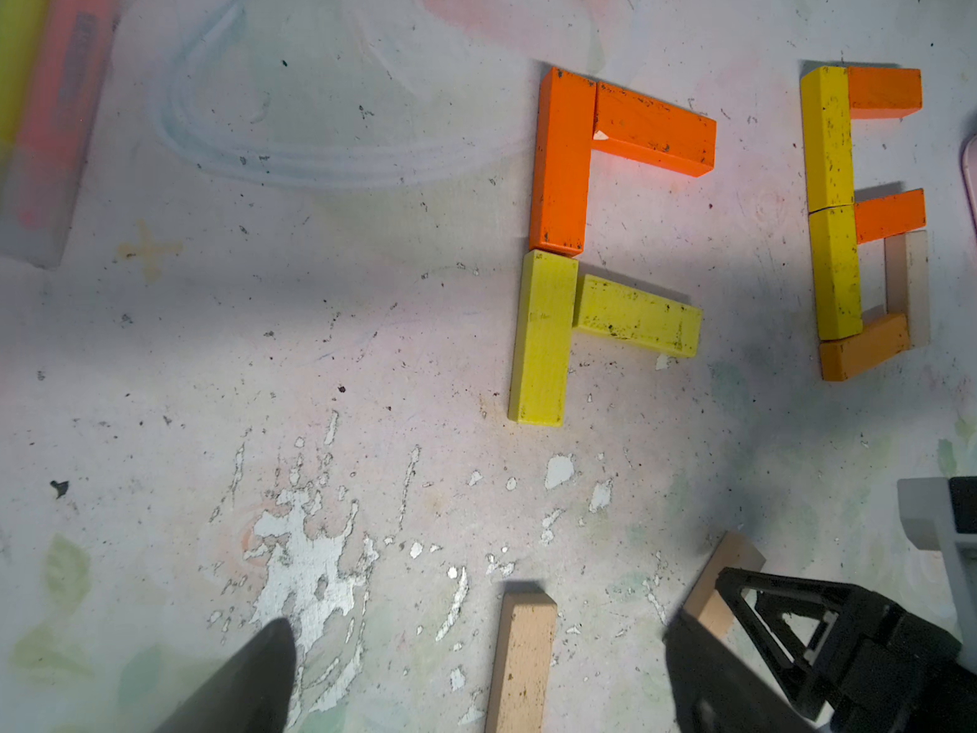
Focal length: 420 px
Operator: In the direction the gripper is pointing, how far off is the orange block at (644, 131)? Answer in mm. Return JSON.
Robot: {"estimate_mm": 222}
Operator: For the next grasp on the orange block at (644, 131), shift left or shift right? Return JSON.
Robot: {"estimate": "right"}
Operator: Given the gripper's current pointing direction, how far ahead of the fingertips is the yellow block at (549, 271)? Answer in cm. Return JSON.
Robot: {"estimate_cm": 17.0}
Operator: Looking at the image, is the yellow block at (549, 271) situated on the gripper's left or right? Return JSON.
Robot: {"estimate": "right"}
